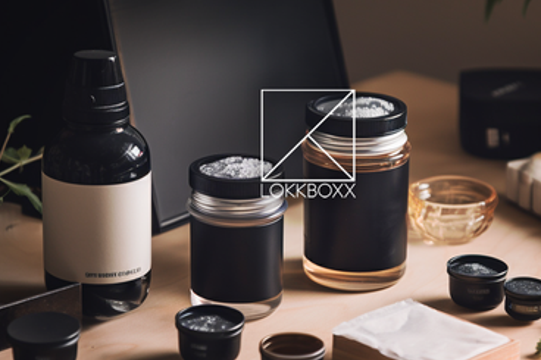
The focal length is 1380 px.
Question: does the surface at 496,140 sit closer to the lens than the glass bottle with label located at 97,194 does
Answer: No

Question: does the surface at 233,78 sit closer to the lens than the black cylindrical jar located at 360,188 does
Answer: No

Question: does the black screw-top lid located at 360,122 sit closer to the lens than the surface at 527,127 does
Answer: Yes

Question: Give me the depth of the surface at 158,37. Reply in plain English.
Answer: Depth: 111.1 centimetres.

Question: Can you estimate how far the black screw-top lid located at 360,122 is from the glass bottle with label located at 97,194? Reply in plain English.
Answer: It's about 19.5 centimetres.

